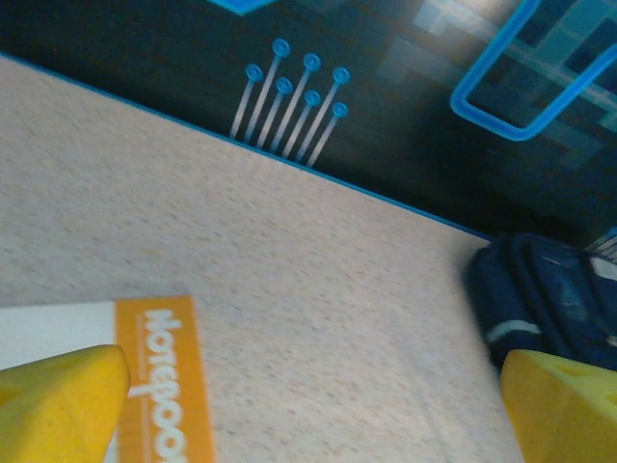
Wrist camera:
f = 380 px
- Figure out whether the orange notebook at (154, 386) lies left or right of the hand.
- left
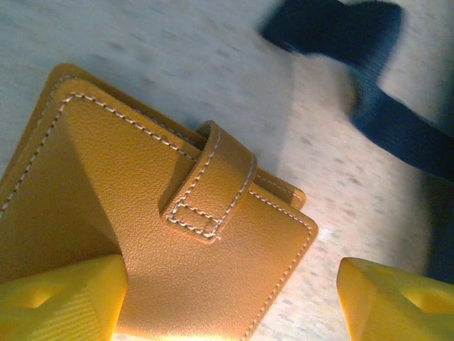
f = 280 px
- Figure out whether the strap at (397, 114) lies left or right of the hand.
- right
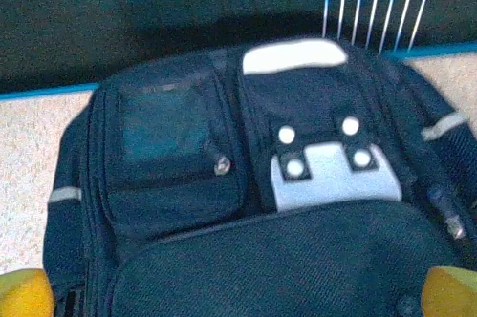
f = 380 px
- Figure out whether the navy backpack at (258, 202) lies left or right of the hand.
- right
